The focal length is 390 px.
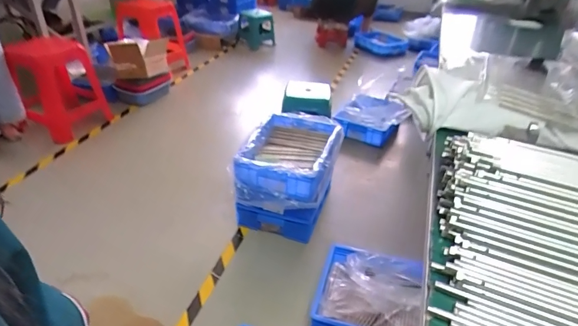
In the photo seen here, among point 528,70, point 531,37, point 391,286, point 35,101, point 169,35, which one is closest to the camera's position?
point 528,70

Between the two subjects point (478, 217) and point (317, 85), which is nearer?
point (478, 217)

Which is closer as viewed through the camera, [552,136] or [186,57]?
[552,136]

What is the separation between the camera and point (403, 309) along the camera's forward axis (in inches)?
43.72

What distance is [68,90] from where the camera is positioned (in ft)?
5.978

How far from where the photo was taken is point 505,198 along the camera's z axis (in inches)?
16.93

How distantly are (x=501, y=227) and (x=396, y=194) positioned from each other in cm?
135.9

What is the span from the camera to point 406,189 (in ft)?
5.649

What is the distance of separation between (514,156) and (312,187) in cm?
84.4

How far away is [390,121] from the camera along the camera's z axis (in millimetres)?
1813

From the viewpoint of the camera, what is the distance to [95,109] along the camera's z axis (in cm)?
185.0

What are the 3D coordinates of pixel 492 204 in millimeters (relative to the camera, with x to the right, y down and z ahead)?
(227, 46, 432)

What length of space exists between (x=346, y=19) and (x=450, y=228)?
6.687 feet

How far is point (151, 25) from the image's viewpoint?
2209mm

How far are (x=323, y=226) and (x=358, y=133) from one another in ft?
1.623

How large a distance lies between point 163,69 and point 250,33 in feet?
2.255

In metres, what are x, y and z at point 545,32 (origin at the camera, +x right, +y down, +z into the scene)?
(0.820, -0.416, 1.238)

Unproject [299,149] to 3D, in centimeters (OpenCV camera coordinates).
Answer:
(3.9, -5.3, 147.5)

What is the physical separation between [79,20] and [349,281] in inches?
73.82

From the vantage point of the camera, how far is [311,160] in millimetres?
1411

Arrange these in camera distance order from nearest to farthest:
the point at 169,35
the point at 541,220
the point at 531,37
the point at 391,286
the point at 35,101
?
1. the point at 541,220
2. the point at 391,286
3. the point at 531,37
4. the point at 35,101
5. the point at 169,35

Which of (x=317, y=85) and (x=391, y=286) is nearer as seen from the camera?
(x=391, y=286)

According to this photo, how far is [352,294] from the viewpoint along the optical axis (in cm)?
112.5
